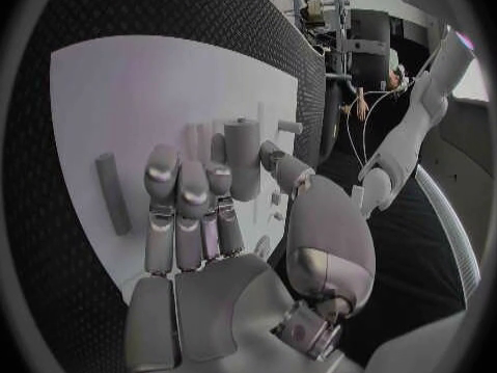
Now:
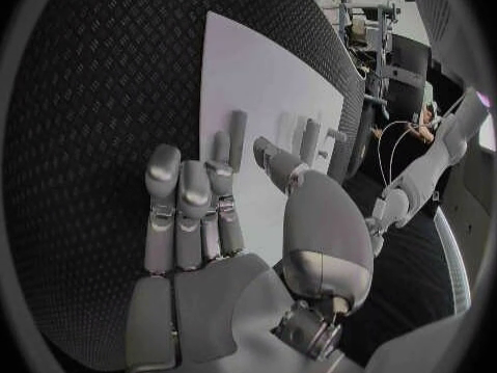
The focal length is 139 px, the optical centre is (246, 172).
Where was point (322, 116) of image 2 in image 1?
[267, 110]
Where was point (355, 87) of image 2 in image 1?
[313, 67]
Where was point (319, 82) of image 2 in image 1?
[253, 68]
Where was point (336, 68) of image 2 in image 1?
[282, 46]
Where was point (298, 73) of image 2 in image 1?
[211, 63]
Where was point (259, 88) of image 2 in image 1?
[143, 108]
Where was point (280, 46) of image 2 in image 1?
[171, 37]
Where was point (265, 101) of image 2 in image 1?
[156, 121]
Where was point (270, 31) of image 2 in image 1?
[150, 25]
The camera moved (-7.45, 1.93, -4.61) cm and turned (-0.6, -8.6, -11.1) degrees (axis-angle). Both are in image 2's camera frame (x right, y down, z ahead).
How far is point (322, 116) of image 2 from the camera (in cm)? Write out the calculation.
Match in image 1: (267, 110)
Lens distortion: too large to triangulate
Estimated depth: about 25.1 cm
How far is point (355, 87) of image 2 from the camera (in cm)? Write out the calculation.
Match in image 1: (313, 67)
Lens distortion: too large to triangulate
Estimated depth: about 38.0 cm
